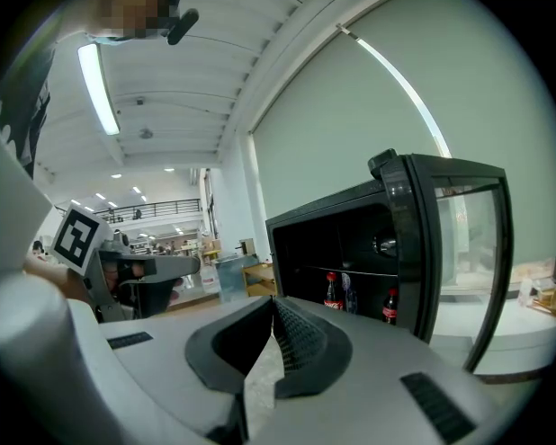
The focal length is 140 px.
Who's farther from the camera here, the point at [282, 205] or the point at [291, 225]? The point at [282, 205].
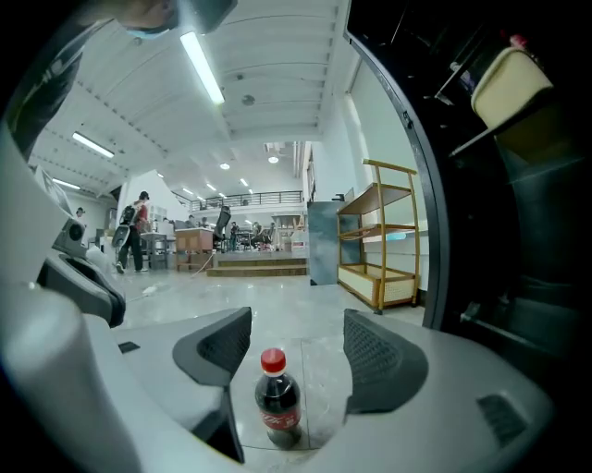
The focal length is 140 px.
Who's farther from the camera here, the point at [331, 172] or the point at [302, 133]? The point at [302, 133].
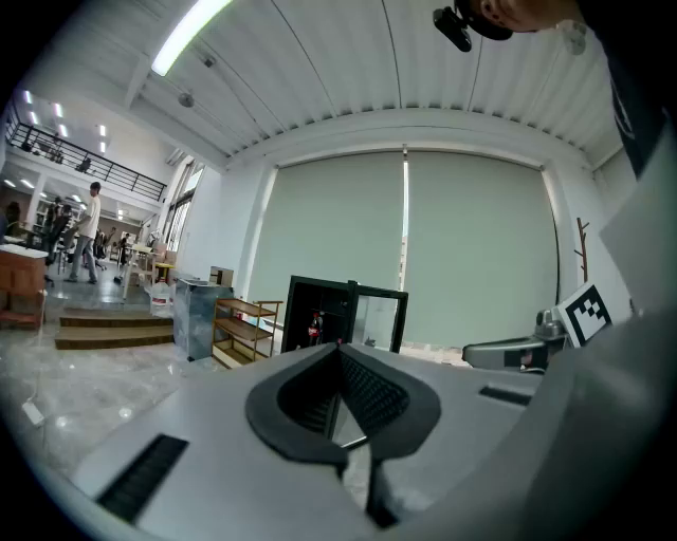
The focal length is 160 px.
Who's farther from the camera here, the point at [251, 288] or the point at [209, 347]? The point at [251, 288].
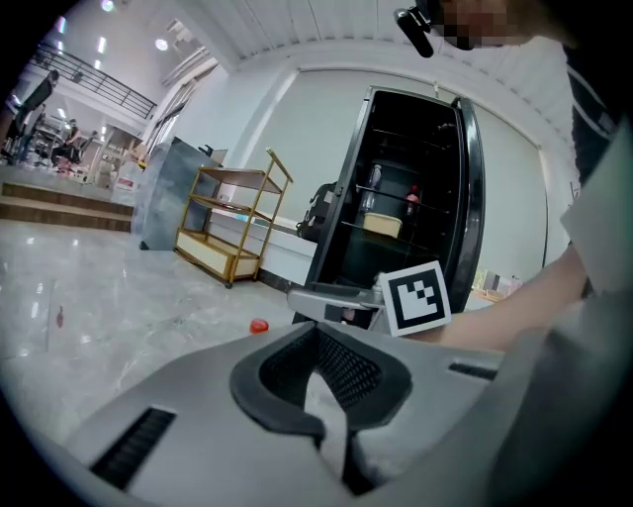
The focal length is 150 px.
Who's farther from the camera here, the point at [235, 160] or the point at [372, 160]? The point at [235, 160].
